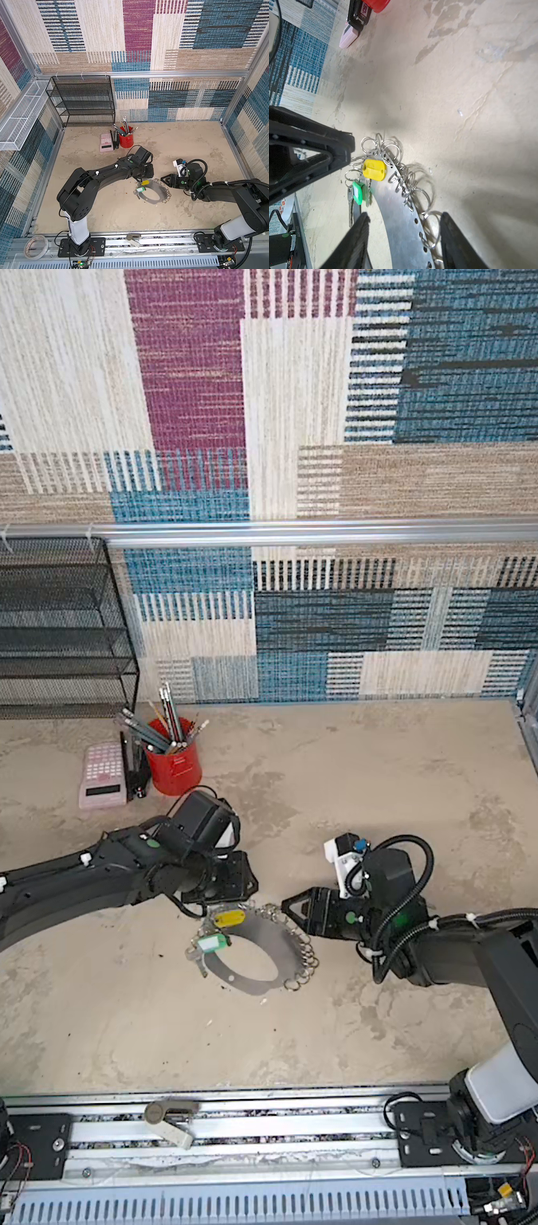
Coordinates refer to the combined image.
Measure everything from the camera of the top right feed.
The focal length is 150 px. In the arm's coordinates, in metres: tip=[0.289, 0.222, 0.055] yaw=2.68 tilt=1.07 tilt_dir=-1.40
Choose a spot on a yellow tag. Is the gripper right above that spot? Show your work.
Yellow tag: pixel (374, 169)
Where the gripper would land: (441, 211)
Offset right in the picture ≈ -0.089 m
Offset up in the picture ≈ 0.037 m
Picture right, in the arm's axes = (cos(yaw), sin(yaw)) = (cos(2.68), sin(2.68)) = (-0.895, 0.445)
Picture up, in the arm's axes = (-sin(yaw), cos(yaw)) = (-0.445, -0.895)
Move = offset right × picture right + offset up × picture up = -0.089 × (-0.895, 0.445) + 0.037 × (-0.445, -0.895) = (0.063, -0.073) m
Target = tip + move = (0.289, 0.222) + (0.063, -0.073) = (0.352, 0.149) m
Distance to move = √(0.063² + (-0.073)²) = 0.096 m
Lined up (within 0.02 m)? 0.096 ≥ 0.02, so no
